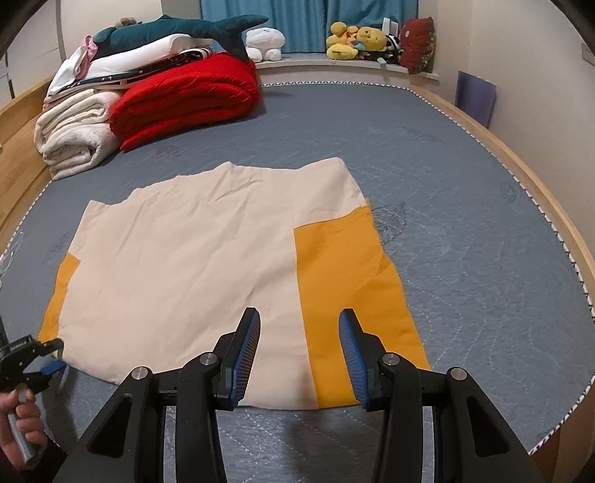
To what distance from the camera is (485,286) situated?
28.7cm

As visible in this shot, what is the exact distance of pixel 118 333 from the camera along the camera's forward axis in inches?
9.41

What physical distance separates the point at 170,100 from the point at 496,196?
100.3 cm

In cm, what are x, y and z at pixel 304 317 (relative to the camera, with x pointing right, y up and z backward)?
(0.8, -8.1, -24.5)

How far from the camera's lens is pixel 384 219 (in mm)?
391

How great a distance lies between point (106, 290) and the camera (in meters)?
0.289

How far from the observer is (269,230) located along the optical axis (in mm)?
317

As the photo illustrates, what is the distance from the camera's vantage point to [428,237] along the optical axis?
35.8 centimetres

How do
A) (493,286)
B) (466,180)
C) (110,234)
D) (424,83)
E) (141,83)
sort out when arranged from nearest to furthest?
(493,286) → (110,234) → (466,180) → (141,83) → (424,83)

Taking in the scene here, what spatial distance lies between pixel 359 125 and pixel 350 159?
0.236 m

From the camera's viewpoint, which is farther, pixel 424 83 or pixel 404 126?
pixel 424 83

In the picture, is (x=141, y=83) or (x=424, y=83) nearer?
(x=141, y=83)

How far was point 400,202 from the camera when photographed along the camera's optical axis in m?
0.419

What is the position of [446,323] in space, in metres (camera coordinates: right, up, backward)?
(0.200, -0.107, -0.259)

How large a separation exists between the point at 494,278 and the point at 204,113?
0.913 meters

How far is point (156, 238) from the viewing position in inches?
13.60

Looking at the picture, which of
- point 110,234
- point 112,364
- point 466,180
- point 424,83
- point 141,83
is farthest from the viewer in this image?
point 424,83

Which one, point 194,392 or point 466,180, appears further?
point 466,180

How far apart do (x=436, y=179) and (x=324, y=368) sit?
0.479 m

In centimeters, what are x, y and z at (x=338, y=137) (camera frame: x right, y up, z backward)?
(11.4, 29.0, -60.8)

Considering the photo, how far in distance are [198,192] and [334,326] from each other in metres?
0.312

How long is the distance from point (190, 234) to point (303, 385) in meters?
0.265

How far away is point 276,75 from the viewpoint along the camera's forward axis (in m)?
1.029
